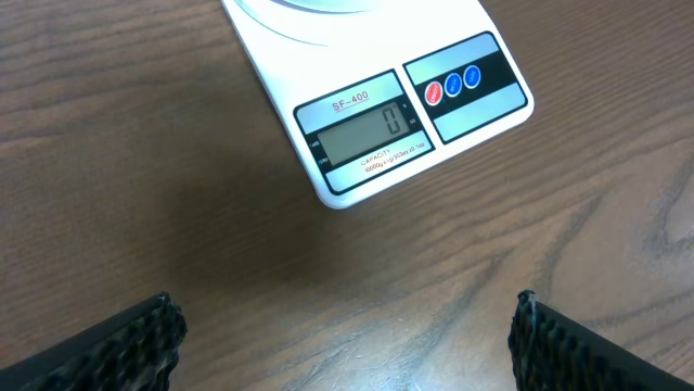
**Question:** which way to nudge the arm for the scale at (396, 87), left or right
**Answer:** Right.

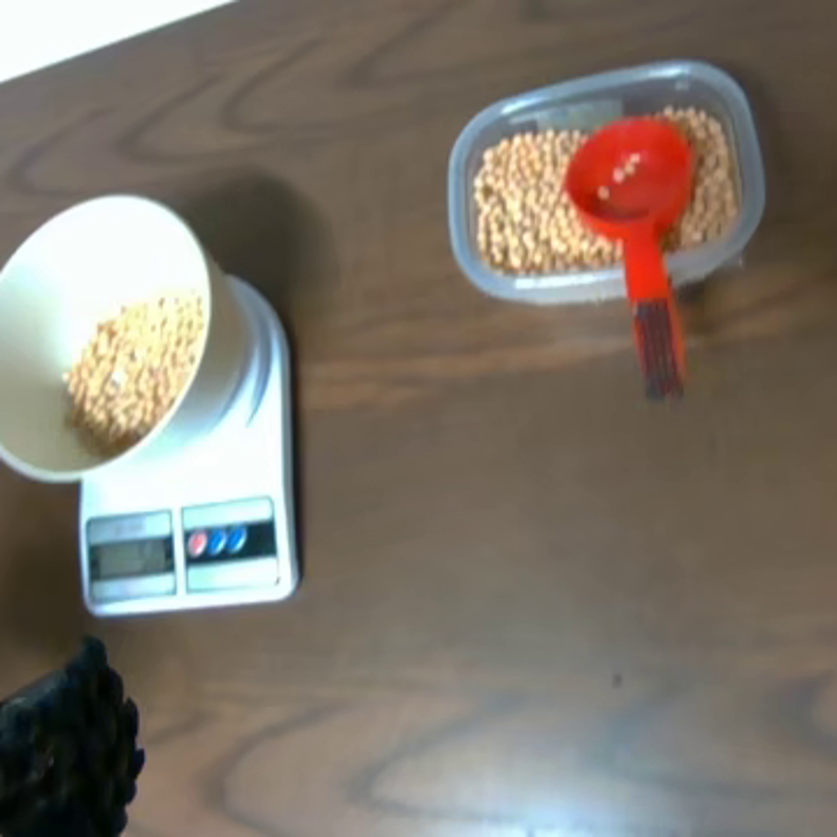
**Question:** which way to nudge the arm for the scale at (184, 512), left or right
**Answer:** Left.

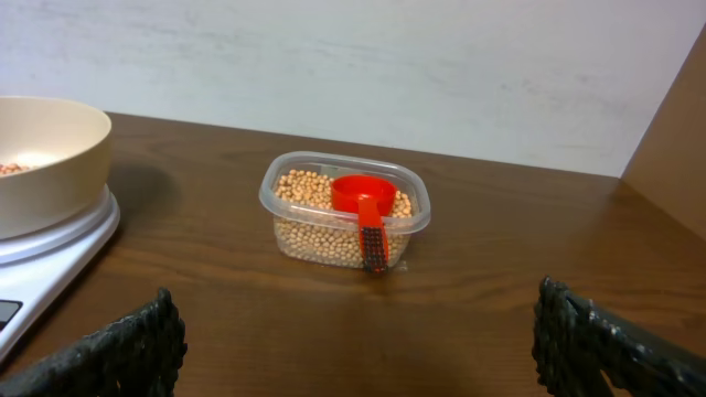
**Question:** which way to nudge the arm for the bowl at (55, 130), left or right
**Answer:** Left.

